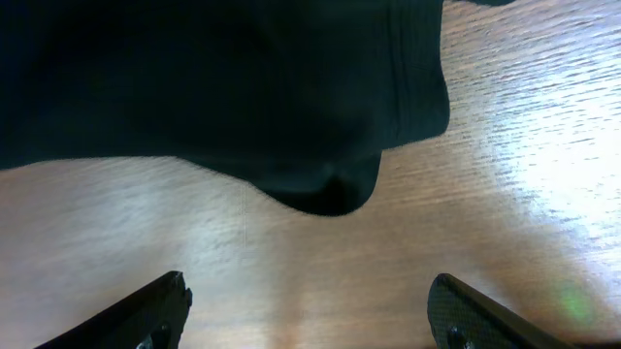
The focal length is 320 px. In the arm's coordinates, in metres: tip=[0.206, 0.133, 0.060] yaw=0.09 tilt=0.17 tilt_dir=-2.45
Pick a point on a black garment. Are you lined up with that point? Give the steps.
Black garment: pixel (270, 88)
Going straight down, the gripper lands at: (326, 185)
Error right in the picture ~ -0.024 m
Error up in the picture ~ 0.044 m
Picture right, in the arm's axes = (cos(yaw), sin(yaw)) = (cos(0.09), sin(0.09)) = (0.996, 0.090)
Picture up, in the arm's axes = (-sin(yaw), cos(yaw)) = (-0.090, 0.996)
Move = error right * picture right + error up * picture up = -0.024 * (0.996, 0.090) + 0.044 * (-0.090, 0.996) = (-0.028, 0.042) m
Goal = tip + move = (0.206, 0.133) + (-0.028, 0.042) = (0.178, 0.175) m
Length of the move = sqrt((-0.028)**2 + 0.042**2) = 0.050 m
Lined up (within 0.02 m)? 0.050 >= 0.02, so no
